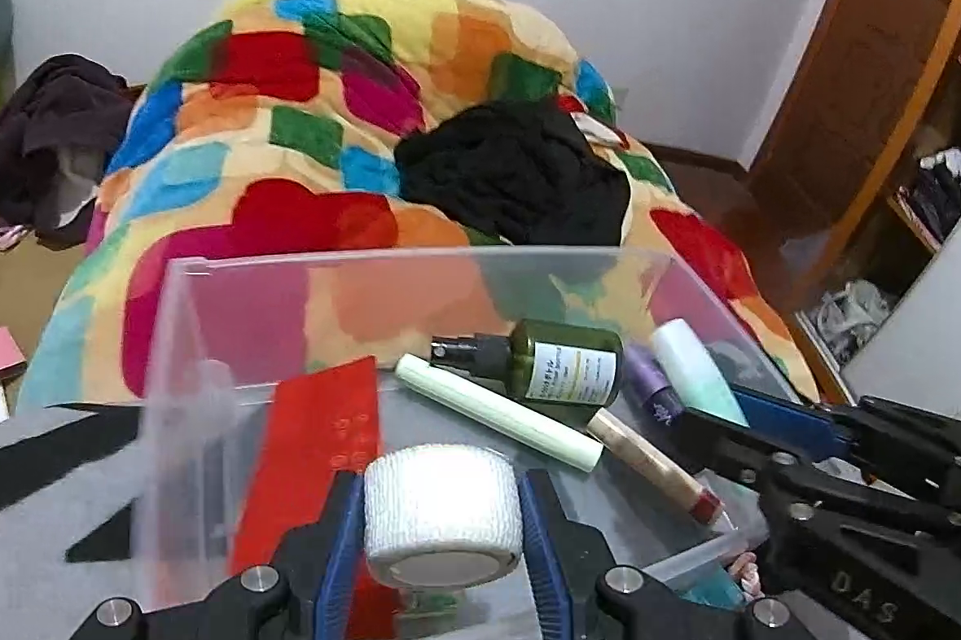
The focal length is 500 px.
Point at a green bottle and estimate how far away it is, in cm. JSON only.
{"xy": [541, 360], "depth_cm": 23.1}
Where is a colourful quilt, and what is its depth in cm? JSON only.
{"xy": [261, 139], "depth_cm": 52.5}
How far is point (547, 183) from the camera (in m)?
0.626
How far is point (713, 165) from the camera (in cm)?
210.3
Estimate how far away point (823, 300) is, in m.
1.246
